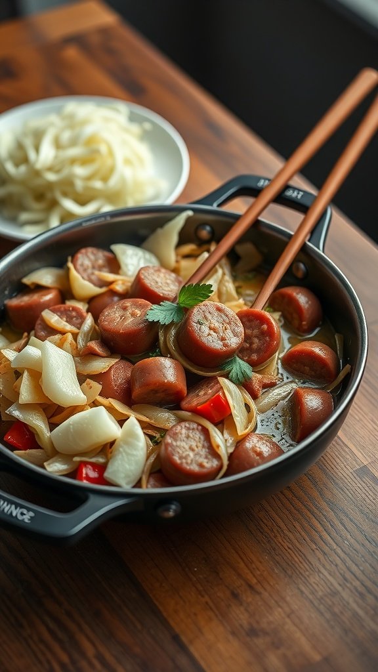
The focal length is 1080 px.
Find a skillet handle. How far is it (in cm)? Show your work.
Location: (283, 199)
Edge pixels: (218, 187), (330, 220)
Size in pixels = sqrt((330 - 218)^2 + (220 - 187)^2) = 117 px
Physical size: about 8.1 cm
Distance = focal length * physical size / size in pixels = 1080 * 8.1 / 117 = 74.8 cm
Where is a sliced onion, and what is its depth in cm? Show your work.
Location: (127, 455)
Edge pixels: (120, 486), (136, 419)
Size in pixels = sqrt((136 - 120)^2 + (486 - 419)^2) = 69 px
Physical size: about 3.9 cm
Distance = focal length * physical size / size in pixels = 1080 * 3.9 / 69 = 61.0 cm
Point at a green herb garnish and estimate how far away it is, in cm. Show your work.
Location: (182, 302)
Edge pixels: (149, 320), (212, 285)
Size in pixels = sqrt((212 - 149)^2 + (320 - 285)^2) = 72 px
Physical size: about 4.4 cm
Distance = focal length * physical size / size in pixels = 1080 * 4.4 / 72 = 66.0 cm
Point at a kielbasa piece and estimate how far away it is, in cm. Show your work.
Location: (210, 334)
Edge pixels: (184, 354), (236, 315)
Size in pixels = sqrt((236 - 184)^2 + (354 - 315)^2) = 65 px
Physical size: about 3.8 cm
Distance = focal length * physical size / size in pixels = 1080 * 3.8 / 65 = 63.1 cm
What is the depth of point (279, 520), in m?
0.631
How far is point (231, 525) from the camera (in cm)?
62.9
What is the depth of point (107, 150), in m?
0.855
